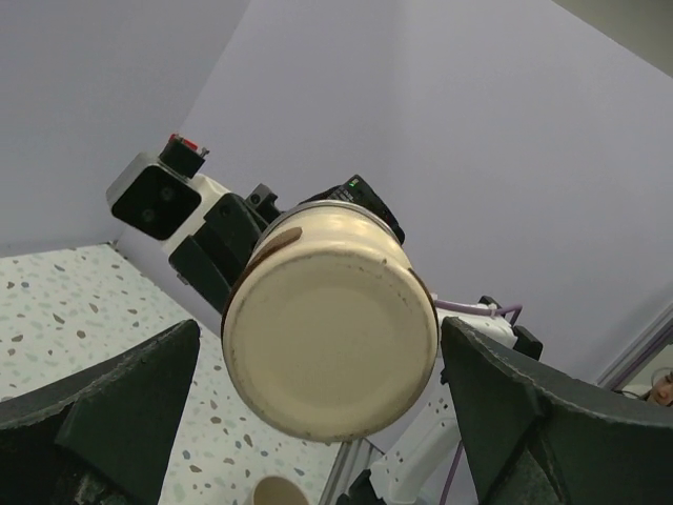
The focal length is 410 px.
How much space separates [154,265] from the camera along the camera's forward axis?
0.994 metres

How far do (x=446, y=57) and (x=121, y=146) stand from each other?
66.4 centimetres

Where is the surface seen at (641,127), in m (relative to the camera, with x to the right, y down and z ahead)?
(0.524, -0.225, 0.711)

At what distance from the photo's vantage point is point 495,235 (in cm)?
79.8

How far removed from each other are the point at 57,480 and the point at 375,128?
82.0 cm

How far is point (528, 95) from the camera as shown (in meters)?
0.748

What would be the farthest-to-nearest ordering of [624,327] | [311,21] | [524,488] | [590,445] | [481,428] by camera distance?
[311,21]
[624,327]
[481,428]
[524,488]
[590,445]

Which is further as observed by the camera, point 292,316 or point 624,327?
point 624,327

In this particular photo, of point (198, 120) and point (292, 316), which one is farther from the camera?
point (198, 120)

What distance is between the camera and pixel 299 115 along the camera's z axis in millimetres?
864

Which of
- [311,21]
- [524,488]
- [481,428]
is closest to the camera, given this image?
[524,488]

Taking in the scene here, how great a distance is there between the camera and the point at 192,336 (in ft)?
0.463

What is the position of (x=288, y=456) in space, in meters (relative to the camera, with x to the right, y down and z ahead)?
(-0.100, 0.365, 0.745)

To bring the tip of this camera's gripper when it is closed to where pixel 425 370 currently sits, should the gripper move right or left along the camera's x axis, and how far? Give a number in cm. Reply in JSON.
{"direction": "right", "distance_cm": 3.3}

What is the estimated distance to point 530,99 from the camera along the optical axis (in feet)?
2.455

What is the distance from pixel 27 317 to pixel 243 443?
1.329ft

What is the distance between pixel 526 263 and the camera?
790 millimetres

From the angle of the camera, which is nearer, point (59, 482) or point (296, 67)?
point (59, 482)

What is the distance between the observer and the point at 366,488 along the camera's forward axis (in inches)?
23.55

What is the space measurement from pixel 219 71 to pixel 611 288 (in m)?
0.916

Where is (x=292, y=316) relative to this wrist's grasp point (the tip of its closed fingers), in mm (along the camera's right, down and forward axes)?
(-6, -7, -32)

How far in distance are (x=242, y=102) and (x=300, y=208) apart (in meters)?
0.815

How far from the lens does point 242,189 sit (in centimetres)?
92.2

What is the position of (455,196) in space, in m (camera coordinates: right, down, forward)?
(0.222, -0.117, 0.807)

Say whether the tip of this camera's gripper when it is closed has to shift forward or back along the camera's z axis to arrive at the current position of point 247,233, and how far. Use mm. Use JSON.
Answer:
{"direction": "forward", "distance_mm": 76}

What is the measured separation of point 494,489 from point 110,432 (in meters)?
0.091

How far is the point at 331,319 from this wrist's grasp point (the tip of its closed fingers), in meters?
0.032
